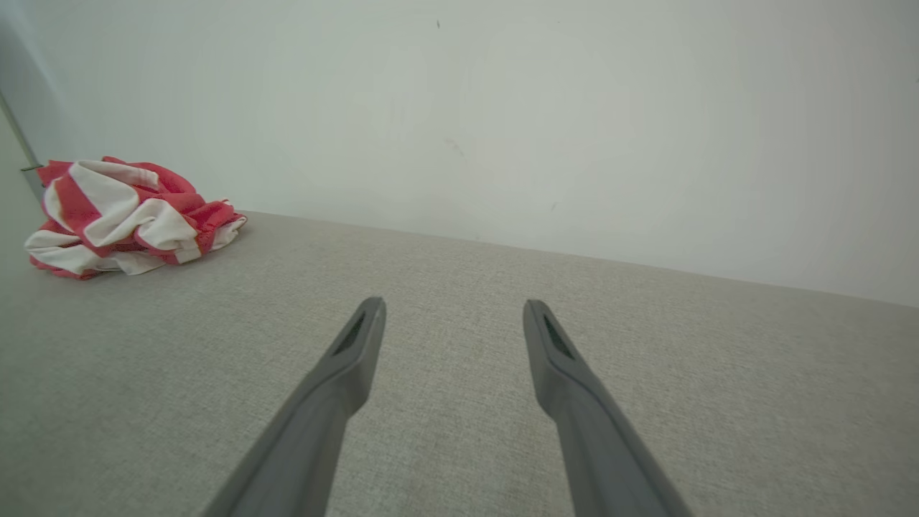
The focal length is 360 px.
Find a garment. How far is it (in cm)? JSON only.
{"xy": [123, 216], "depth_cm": 30.9}
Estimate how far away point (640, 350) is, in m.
0.23
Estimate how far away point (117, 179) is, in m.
0.32
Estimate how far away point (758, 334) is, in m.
0.25
